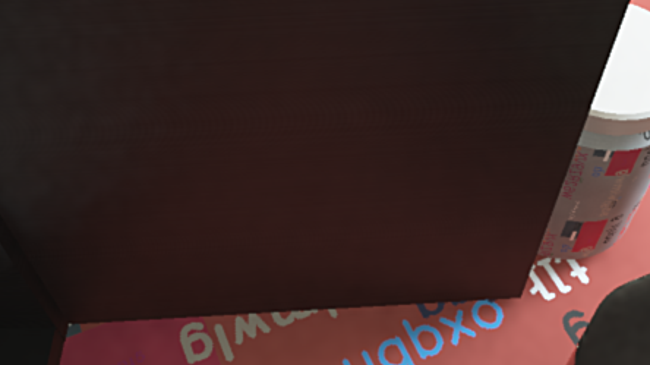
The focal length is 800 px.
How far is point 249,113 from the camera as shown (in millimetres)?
304

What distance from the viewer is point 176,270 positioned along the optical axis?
0.397 meters

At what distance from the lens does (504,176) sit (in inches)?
13.62

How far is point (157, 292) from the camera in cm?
41.4

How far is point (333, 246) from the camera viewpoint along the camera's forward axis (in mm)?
386

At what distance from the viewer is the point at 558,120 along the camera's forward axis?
0.317 m

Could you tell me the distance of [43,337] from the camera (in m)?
0.419

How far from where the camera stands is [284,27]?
269 millimetres

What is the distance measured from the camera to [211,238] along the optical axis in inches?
14.74
